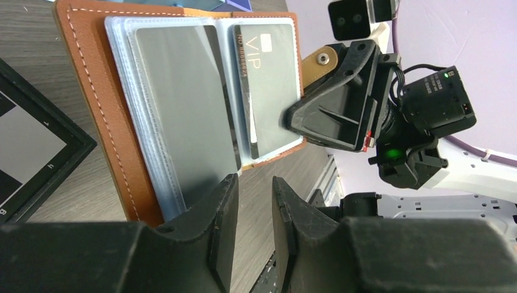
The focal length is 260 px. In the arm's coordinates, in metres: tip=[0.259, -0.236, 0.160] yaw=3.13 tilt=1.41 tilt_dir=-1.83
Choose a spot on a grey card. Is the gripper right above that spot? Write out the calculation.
Grey card: at (264, 41)
Where the gripper would land: (110, 205)
Gap right in the image: about -0.012 m (measured parallel to the ground, though from here the point appears right of the landing spot)
Gap up in the image: about 0.083 m
Image right, in the arm's axes = (cos(yaw), sin(yaw)) = (cos(3.13), sin(3.13)) = (-1.000, 0.012)
Image up, in the arm's axes = (-sin(yaw), cos(yaw)) = (-0.012, -1.000)
Move = gap right * image right + gap up * image up = -0.012 * (-1.000, 0.012) + 0.083 * (-0.012, -1.000) = (0.011, -0.083) m
New position = tip + move = (0.259, -0.236) + (0.011, -0.083) = (0.270, -0.319) m
Length of the move = sqrt(0.011^2 + (-0.083)^2) = 0.084 m
Lined up (within 0.02 m)? 0.084 >= 0.02, so no
